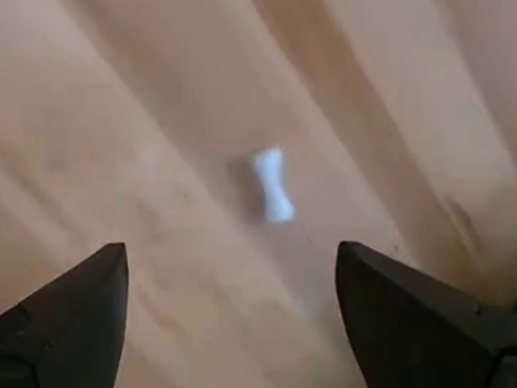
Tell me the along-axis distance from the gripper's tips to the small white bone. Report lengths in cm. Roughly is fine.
5 cm
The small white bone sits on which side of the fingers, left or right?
right
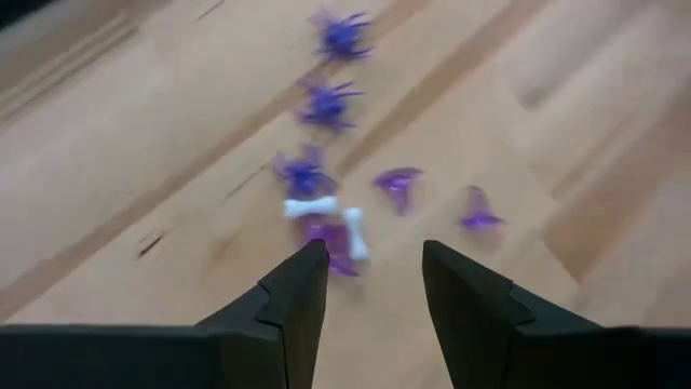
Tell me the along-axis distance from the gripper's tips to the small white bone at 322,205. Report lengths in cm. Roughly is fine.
6 cm
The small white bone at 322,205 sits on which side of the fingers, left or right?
left
